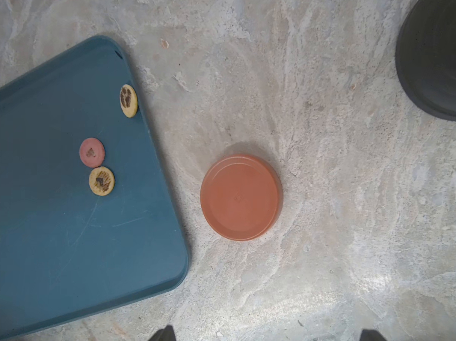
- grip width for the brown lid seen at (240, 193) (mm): 84
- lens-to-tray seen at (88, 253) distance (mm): 303
